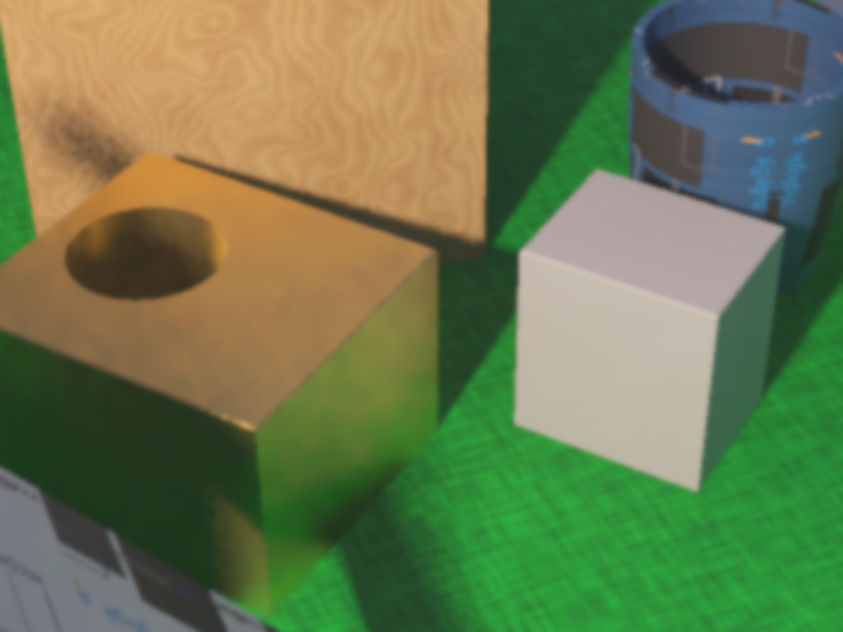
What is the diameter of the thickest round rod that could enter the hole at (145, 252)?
~35 mm.
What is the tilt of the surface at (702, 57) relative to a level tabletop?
~88 degrees.
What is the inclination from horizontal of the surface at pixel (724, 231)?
~0 degrees.
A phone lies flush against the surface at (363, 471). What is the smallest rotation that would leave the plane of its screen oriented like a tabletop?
~90 degrees.
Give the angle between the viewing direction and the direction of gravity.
~52 degrees.
